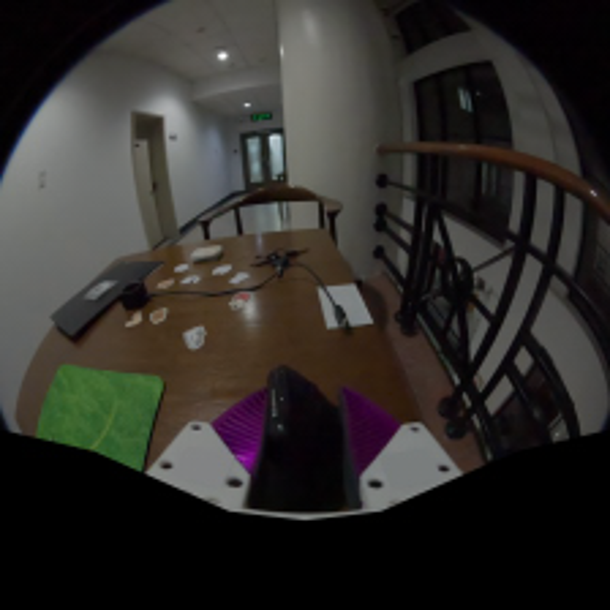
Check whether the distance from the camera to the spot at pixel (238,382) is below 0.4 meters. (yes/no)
yes
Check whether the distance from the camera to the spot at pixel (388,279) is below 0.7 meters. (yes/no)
no
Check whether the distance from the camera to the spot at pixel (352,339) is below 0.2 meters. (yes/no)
no
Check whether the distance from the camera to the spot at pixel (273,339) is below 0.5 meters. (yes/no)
yes
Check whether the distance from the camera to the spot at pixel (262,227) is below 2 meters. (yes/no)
no
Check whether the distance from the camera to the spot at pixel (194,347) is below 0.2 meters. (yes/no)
no
